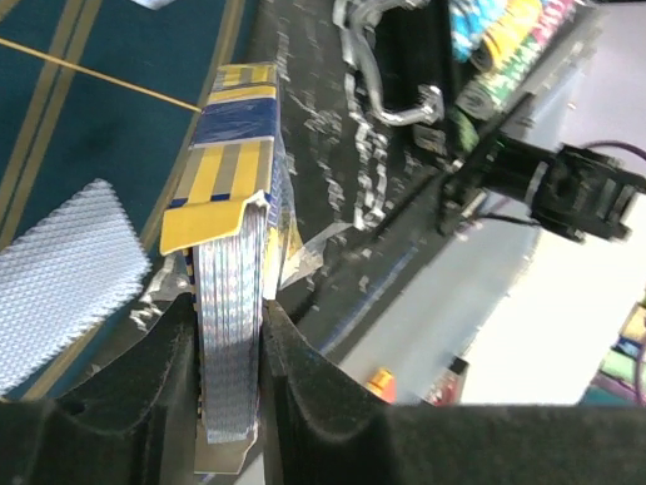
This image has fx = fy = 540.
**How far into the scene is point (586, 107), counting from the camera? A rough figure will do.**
It's roughly 0.87 meters from the lens.

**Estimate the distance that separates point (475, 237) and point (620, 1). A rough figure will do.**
Close to 0.32 meters.

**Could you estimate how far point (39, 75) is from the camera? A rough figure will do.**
About 0.18 meters from the camera.

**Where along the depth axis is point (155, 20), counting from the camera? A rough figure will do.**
About 0.22 meters.

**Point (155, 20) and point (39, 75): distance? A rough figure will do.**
It comes to 0.06 meters.

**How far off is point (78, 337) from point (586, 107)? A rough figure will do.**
About 0.84 meters.

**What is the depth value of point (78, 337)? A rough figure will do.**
Roughly 0.25 meters.

